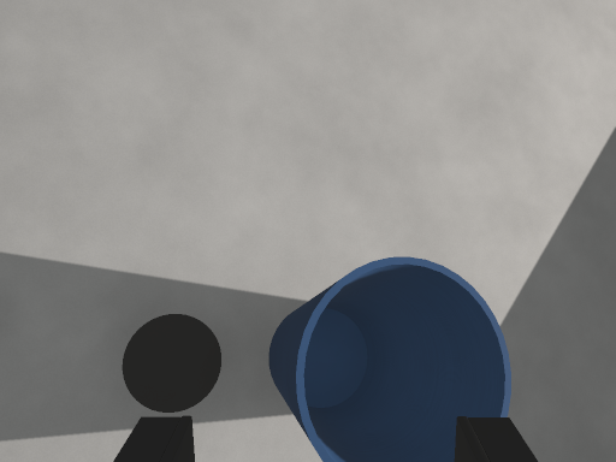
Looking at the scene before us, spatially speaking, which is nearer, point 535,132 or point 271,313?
point 271,313

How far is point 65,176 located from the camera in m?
0.267

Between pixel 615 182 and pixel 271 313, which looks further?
pixel 615 182

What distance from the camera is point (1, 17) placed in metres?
0.273

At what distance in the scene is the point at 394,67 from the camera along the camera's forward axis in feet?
1.123

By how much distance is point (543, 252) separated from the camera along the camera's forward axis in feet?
1.146

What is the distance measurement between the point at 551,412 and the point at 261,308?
21.2cm

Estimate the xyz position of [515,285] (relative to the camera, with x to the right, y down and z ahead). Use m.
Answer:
(0.146, 0.038, 0.337)

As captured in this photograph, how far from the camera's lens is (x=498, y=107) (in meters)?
0.363

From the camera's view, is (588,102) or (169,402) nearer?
(169,402)

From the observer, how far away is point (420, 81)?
0.347m

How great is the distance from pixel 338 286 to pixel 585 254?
265mm

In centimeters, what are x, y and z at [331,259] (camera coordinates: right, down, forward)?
(1.5, 1.8, 30.2)

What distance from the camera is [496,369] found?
0.199 metres

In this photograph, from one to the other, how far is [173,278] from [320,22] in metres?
0.200

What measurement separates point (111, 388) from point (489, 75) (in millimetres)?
334

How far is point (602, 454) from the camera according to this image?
1.089ft

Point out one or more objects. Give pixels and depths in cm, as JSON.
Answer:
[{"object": "cup", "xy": [391, 362], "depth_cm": 26.8}, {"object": "cap", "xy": [171, 362], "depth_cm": 24.0}]
